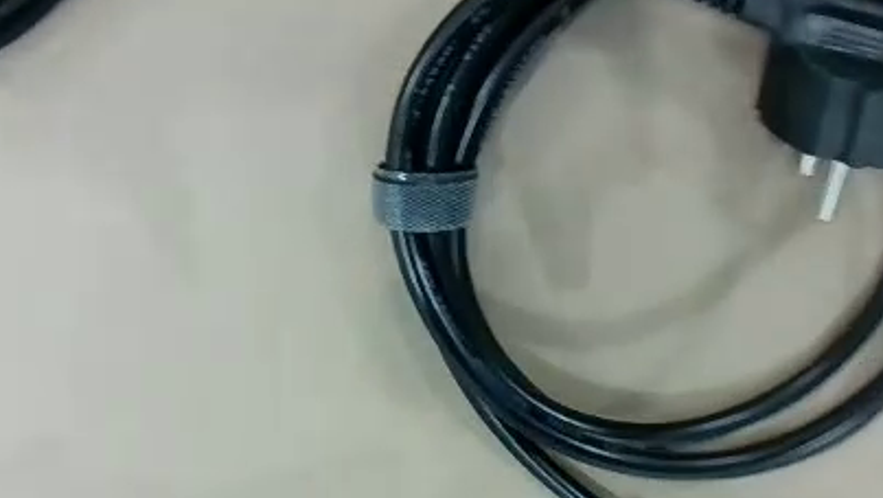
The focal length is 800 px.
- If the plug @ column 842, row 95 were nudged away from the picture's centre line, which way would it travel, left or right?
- right
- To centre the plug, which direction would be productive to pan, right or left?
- right
